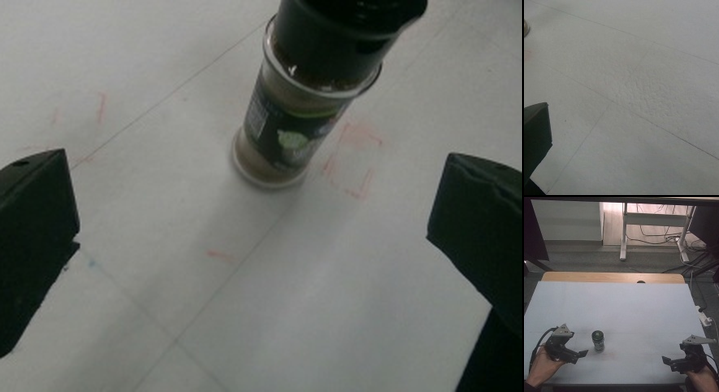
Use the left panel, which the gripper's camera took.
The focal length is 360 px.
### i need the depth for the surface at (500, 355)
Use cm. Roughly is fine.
18 centimetres

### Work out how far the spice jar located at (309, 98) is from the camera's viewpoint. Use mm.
127 millimetres

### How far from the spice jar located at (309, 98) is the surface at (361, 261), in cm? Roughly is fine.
9 centimetres

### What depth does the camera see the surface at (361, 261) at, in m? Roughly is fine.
0.18 metres

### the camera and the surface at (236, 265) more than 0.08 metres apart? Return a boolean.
true

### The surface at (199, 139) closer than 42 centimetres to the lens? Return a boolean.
true

